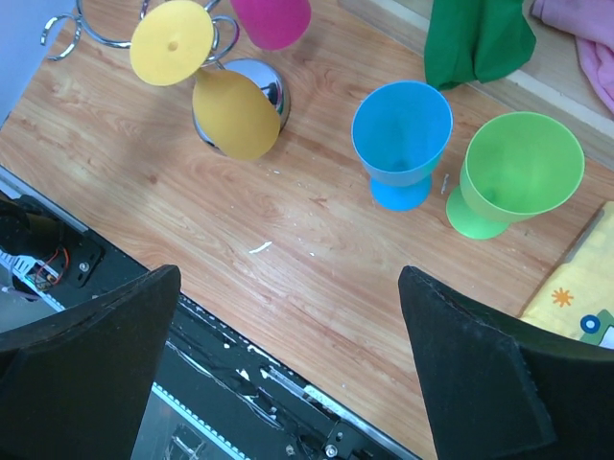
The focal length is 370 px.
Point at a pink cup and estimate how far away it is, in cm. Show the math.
Position in the image: (273, 24)
Edges: (242, 25), (308, 25)
Apparent size = 308 - 242 = 66 px
True size ≈ 7.5 cm
Depth = focal length × true size / apparent size = 370 × 7.5 / 66 = 42.0 cm
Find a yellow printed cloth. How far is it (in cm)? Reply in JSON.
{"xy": [572, 306], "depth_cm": 38.5}
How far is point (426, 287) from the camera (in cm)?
12.2
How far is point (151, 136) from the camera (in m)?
0.582
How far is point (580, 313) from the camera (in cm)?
38.2
